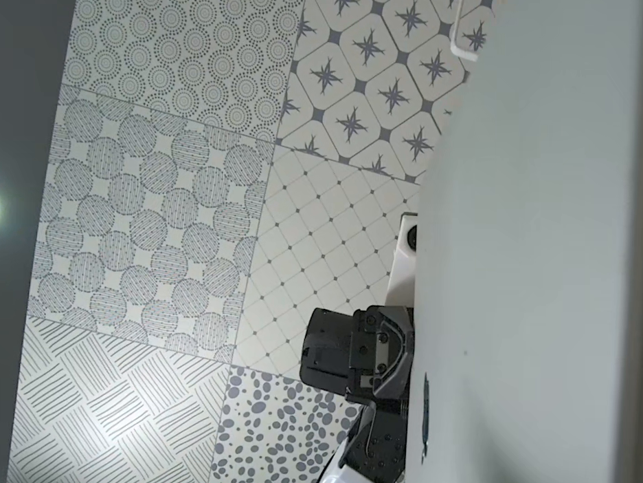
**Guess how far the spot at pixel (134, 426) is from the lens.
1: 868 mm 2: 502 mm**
1

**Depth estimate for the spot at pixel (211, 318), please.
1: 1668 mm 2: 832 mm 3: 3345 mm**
2

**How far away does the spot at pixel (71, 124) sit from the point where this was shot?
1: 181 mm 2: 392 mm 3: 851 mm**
3

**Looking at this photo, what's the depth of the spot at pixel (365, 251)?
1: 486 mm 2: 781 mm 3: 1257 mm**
2

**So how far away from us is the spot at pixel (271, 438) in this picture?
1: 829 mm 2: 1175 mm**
1

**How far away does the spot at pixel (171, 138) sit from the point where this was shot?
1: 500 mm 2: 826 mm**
2

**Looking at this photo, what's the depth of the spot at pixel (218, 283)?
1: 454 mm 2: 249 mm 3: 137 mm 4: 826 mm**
4

